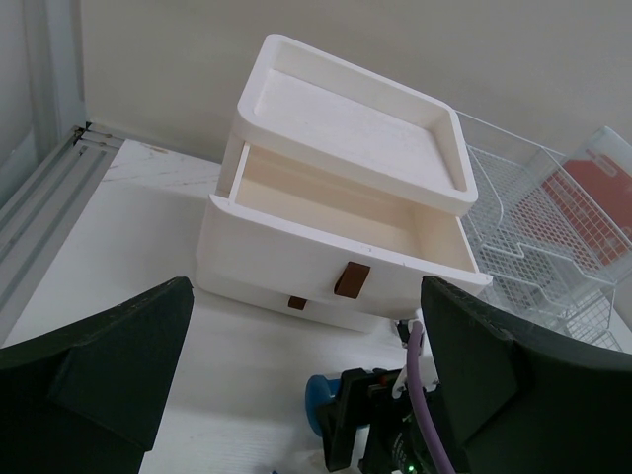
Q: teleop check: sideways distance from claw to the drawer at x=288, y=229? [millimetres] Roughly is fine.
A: left 17
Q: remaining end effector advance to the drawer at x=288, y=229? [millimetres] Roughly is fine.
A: 120
